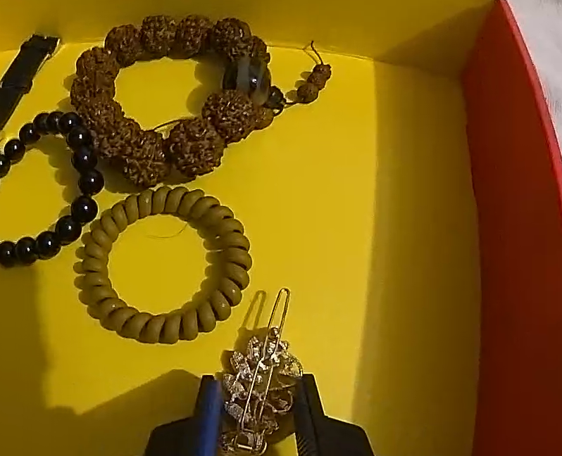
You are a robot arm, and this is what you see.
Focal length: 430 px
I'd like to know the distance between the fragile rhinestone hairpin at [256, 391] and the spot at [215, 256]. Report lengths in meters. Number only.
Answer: 0.05
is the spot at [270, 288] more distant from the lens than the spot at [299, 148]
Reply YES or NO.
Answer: NO
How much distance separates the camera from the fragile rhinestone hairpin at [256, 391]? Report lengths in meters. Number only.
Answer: 0.12
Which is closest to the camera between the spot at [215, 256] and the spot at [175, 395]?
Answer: spot at [175, 395]
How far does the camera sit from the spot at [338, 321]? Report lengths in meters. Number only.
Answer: 0.14
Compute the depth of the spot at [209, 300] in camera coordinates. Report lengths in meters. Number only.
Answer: 0.13
